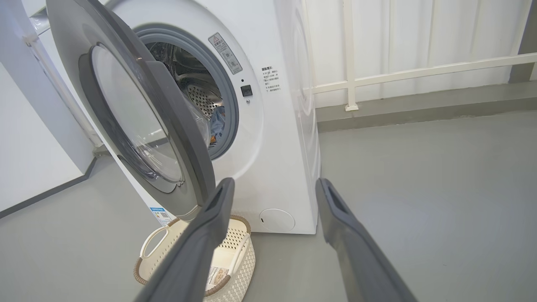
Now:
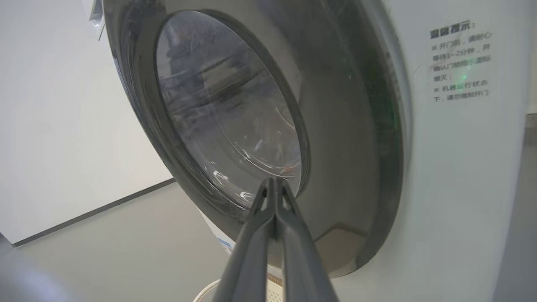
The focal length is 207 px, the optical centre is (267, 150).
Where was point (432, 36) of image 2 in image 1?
[262, 70]
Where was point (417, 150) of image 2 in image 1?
[265, 109]
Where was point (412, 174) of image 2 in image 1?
[266, 119]
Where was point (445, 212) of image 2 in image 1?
[278, 132]
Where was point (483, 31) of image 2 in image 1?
[275, 69]
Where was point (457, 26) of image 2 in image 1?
[268, 67]
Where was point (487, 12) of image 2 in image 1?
[274, 65]
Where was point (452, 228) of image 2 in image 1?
[282, 139]
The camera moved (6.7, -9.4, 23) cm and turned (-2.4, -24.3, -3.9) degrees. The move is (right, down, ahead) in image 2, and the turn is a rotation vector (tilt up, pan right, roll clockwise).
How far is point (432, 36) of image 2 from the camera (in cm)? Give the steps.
Same point in image 1: (262, 70)
Lens distortion: too large to triangulate
Estimated depth ~ 10.9 cm
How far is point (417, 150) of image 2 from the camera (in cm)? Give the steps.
Same point in image 1: (265, 109)
Lens distortion: small
With the camera's turn undone = (265, 109) rotated by (2.4, 24.3, 3.9) degrees = (362, 99)
Parallax in x = 362 - 417 = -55 px
Pixels from centre = 362 - 267 = 95 px
Depth = (focal length * move right - pixels from centre * move ahead) / parallax = (207 * 6.7 - 95 * 23) / (-55) = (1386.9 - 2185) / (-55) = -798.1 / (-55) = 14.5 cm
